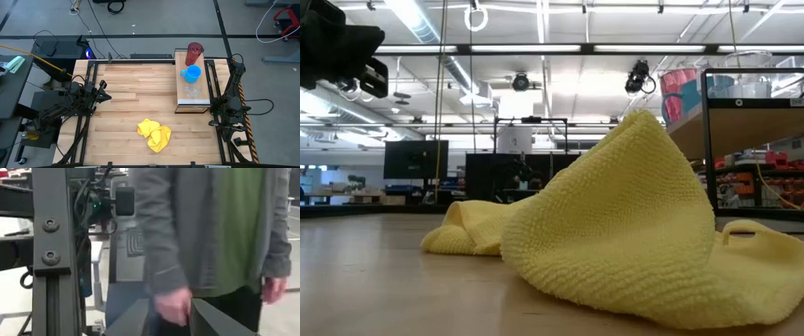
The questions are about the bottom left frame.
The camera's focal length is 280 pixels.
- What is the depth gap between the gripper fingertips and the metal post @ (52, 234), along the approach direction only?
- approximately 57 mm
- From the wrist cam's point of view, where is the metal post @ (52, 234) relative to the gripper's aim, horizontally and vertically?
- 64 mm to the left; 15 mm up
